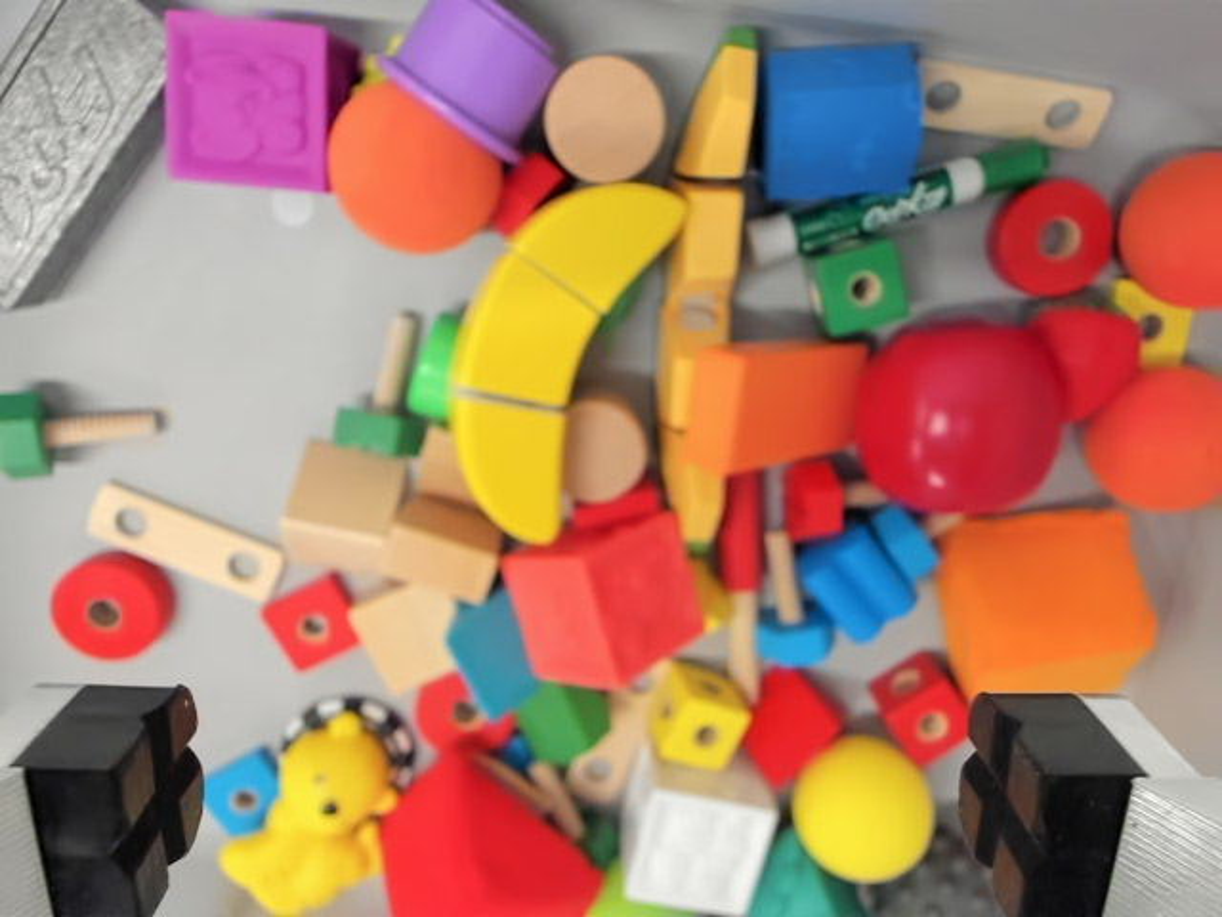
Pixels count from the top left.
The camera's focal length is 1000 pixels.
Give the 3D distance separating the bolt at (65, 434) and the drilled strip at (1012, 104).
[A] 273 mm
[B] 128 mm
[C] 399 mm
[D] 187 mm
C
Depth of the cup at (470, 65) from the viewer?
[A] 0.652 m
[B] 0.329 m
B
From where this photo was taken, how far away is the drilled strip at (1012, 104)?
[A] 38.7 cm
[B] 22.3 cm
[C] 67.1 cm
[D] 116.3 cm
A
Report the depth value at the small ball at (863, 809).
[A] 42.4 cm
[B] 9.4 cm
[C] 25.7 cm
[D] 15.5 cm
A
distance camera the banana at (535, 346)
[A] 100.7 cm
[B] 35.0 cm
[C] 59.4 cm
B
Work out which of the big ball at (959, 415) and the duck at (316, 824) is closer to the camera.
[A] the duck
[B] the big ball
B
